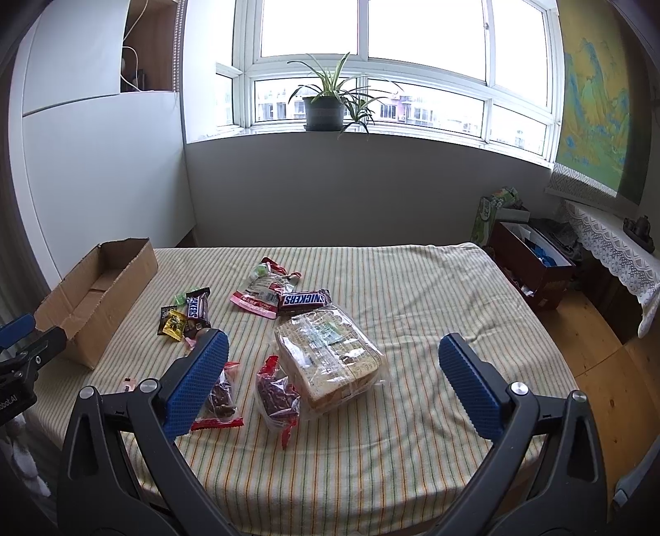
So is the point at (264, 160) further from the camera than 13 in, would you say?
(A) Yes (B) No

A

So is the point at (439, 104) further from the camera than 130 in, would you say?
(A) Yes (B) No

B

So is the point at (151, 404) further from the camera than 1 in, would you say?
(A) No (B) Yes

B

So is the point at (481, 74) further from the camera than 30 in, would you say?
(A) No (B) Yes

B

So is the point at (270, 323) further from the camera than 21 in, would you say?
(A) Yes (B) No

B

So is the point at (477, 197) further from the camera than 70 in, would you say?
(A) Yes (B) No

B

